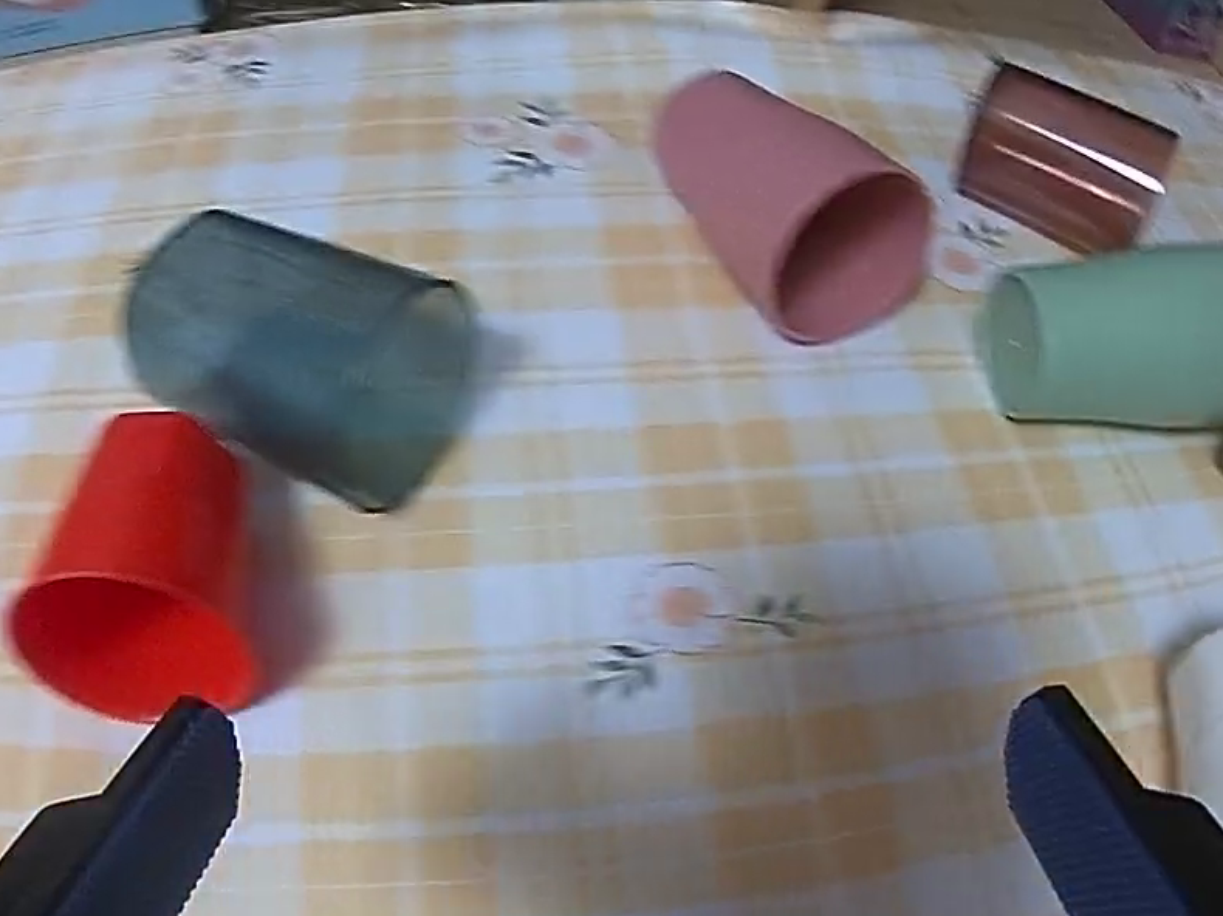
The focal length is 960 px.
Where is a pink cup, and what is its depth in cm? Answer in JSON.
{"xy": [773, 161], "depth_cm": 31.2}
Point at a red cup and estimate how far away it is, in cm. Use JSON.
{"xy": [127, 615], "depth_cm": 23.1}
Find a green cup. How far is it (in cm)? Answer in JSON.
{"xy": [1143, 336], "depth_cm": 29.0}
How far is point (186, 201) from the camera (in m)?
0.37
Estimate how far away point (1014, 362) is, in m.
0.32
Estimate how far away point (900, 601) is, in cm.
27.7
